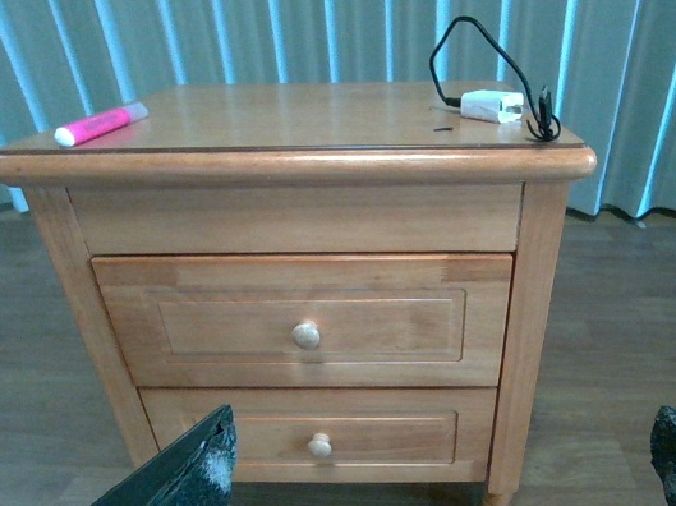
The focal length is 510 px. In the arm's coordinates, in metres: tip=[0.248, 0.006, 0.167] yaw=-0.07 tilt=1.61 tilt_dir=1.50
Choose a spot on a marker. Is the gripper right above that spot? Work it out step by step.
Marker: pixel (82, 130)
Where the gripper would land: below the picture
Gap right in the picture ≈ -0.269 m
Gap up in the picture ≈ 0.360 m
Picture right, in the arm's axes = (cos(yaw), sin(yaw)) = (cos(-0.07), sin(-0.07)) = (0.998, -0.070)
Picture up, in the arm's axes = (-sin(yaw), cos(yaw)) = (0.070, 0.998)
Move = gap right × picture right + gap up × picture up = -0.269 × (0.998, -0.070) + 0.360 × (0.070, 0.998) = (-0.243, 0.378) m
Target = tip + move = (0.248, 0.006) + (-0.243, 0.378) = (0.005, 0.384) m
Length of the move = √((-0.243)² + 0.378²) = 0.449 m
Lined up (within 0.02 m)? 0.449 ≥ 0.02, so no
